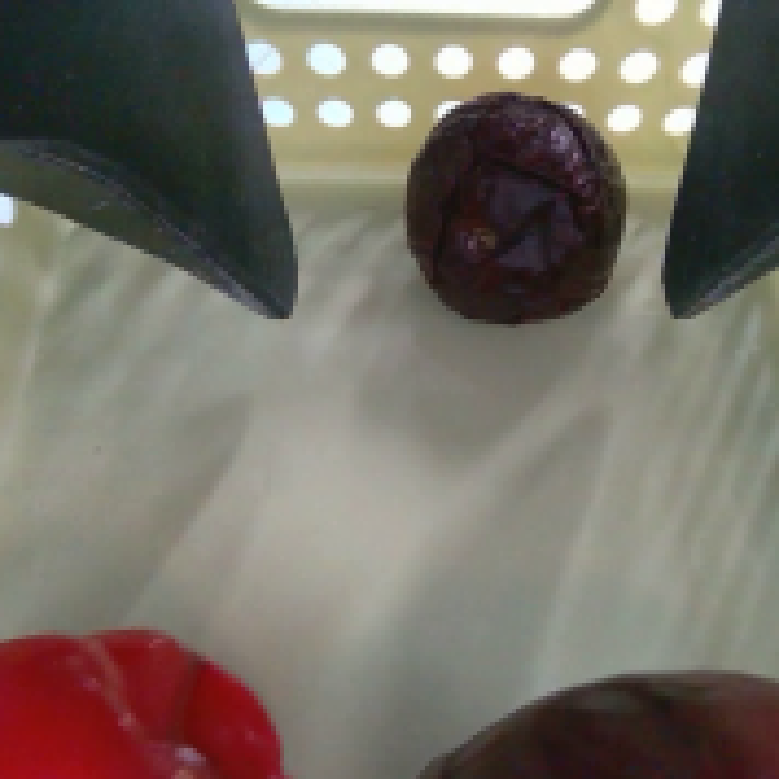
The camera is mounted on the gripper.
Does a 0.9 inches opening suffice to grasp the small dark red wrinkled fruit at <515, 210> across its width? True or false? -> false
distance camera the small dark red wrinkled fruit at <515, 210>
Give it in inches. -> 5.7 inches
